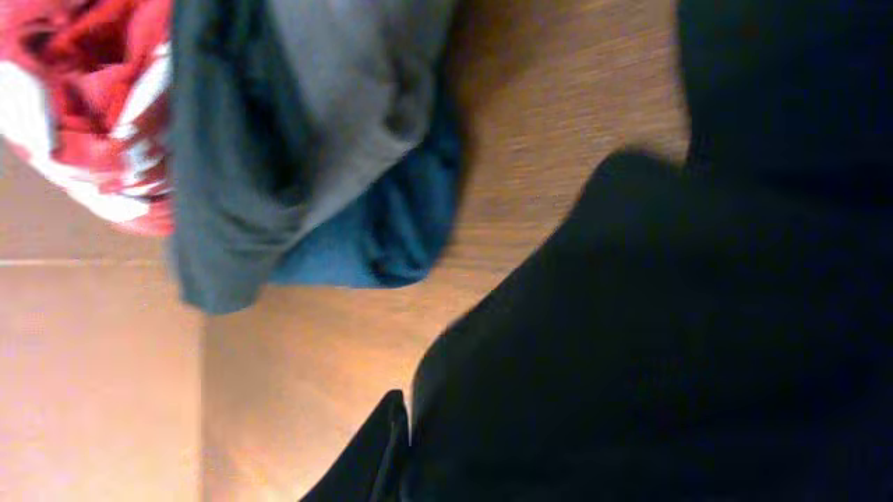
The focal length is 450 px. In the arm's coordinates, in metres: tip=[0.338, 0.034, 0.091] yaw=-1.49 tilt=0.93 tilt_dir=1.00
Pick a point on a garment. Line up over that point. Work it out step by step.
Garment: pixel (664, 368)
Where the gripper would land: (634, 359)
Gap right in the picture ≈ 0.010 m
Gap up in the picture ≈ -0.002 m
Picture right, in the arm's axes = (cos(yaw), sin(yaw)) = (cos(-1.49), sin(-1.49)) = (0.081, -0.997)
Picture up, in the arm's axes = (-sin(yaw), cos(yaw)) = (0.997, 0.081)
Move = gap right · picture right + gap up · picture up = 0.010 · (0.081, -0.997) + (-0.002) · (0.997, 0.081) = (-0.001, -0.010) m
New position = tip + move = (0.338, 0.034) + (-0.001, -0.010) = (0.337, 0.024) m
Distance to move = √((-0.001)² + (-0.010)²) = 0.010 m
Lined up already (within 0.02 m)? 0.010 < 0.02, so yes
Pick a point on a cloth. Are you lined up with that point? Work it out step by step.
Cloth: pixel (304, 74)
Where the gripper would land: (634, 359)
Gap right in the picture ≈ -0.105 m
Gap up in the picture ≈ 0.111 m
Picture right, in the arm's axes = (cos(yaw), sin(yaw)) = (cos(-1.49), sin(-1.49)) = (0.081, -0.997)
Picture up, in the arm's axes = (-sin(yaw), cos(yaw)) = (0.997, 0.081)
Move = gap right · picture right + gap up · picture up = -0.105 · (0.081, -0.997) + 0.111 · (0.997, 0.081) = (0.102, 0.114) m
New position = tip + move = (0.338, 0.034) + (0.102, 0.114) = (0.440, 0.148) m
Distance to move = √(0.102² + 0.114²) = 0.153 m
Lined up (within 0.02 m)? 0.153 ≥ 0.02, so no
